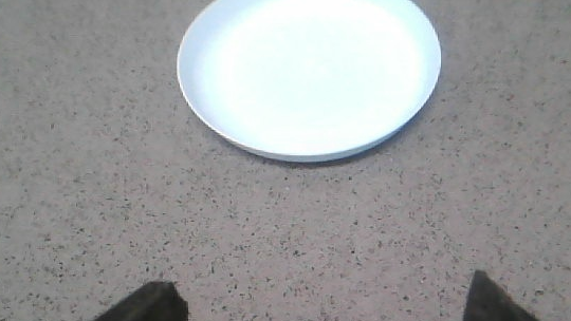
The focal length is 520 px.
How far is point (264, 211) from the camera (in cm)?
32.2
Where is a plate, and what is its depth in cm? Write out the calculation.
Pixel: (306, 67)
Edges: (178, 67), (440, 67)
Span in the image = 440 - 178 = 262 px
Real span: about 18.3 cm
Distance = focal length * real span / span in the image = 520 * 18.3 / 262 = 36.3 cm
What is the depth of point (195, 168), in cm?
34.2
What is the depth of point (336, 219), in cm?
31.8
